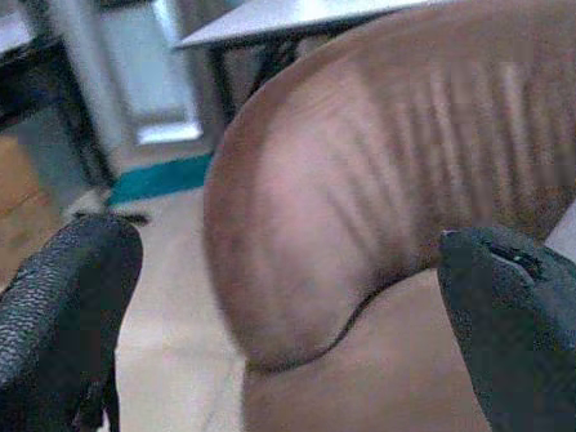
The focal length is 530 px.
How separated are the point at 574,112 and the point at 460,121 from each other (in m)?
0.146

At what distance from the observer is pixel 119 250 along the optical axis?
0.286ft

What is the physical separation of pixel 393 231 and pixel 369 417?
10.95 inches

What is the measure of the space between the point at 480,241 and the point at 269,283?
55.6 cm

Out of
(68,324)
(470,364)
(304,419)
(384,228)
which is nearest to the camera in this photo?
(68,324)

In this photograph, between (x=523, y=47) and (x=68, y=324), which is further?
(x=523, y=47)

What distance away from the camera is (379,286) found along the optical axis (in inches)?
31.23

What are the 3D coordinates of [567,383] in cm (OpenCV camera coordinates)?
(3.5, 2.1, 6.8)

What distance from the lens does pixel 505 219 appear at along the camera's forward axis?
78.0 centimetres

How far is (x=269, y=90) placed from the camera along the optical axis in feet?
2.500

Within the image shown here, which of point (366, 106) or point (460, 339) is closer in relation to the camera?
point (460, 339)

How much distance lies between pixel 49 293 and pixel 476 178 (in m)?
0.769

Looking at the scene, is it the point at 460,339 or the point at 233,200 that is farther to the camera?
the point at 233,200

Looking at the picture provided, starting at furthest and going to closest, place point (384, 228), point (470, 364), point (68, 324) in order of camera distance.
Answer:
point (384, 228) > point (470, 364) > point (68, 324)

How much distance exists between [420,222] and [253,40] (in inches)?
19.09

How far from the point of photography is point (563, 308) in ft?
0.236

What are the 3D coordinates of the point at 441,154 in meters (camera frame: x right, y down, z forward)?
(0.219, -0.089, 0.769)

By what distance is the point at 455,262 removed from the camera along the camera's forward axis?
97mm

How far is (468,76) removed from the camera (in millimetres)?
763

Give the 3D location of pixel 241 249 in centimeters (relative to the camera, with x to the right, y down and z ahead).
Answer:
(-5.6, 4.0, 63.3)

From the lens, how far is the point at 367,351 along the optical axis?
69.0 centimetres

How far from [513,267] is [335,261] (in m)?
0.638

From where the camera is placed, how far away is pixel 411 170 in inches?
30.36
